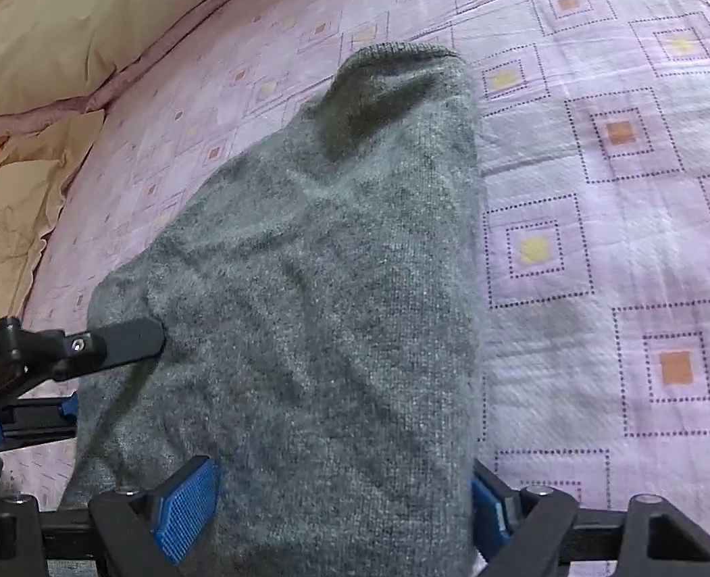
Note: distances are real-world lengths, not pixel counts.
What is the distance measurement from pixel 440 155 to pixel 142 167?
1.193 feet

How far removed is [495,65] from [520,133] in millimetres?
48

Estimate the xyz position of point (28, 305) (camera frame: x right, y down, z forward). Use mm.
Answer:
(-404, 9, 533)

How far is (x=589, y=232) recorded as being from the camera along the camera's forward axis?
16.0 centimetres

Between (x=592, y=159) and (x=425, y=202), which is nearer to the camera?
(x=425, y=202)

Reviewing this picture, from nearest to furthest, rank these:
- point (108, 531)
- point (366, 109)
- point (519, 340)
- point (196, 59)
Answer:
point (108, 531) → point (519, 340) → point (366, 109) → point (196, 59)

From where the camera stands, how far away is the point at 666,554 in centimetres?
6.8

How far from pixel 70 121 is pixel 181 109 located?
1.127ft

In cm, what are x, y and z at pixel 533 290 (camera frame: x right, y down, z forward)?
(6.1, 0.0, 16.5)

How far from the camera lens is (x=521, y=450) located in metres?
0.145

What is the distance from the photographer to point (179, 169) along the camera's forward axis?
0.372 meters

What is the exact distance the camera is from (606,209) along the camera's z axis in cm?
15.9

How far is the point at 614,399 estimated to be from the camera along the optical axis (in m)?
0.134

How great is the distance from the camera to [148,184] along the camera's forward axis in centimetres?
40.1

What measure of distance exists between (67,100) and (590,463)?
0.786 m

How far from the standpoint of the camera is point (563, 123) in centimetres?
18.3

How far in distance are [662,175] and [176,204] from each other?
1.007ft

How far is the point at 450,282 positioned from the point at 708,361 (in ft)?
0.272

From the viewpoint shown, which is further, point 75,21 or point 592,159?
point 75,21

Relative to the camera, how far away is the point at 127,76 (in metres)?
0.594

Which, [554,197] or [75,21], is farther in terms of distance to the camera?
[75,21]

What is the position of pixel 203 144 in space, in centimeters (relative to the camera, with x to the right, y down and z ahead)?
(-11.4, -11.3, 36.3)

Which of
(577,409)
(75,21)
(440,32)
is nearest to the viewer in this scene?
(577,409)
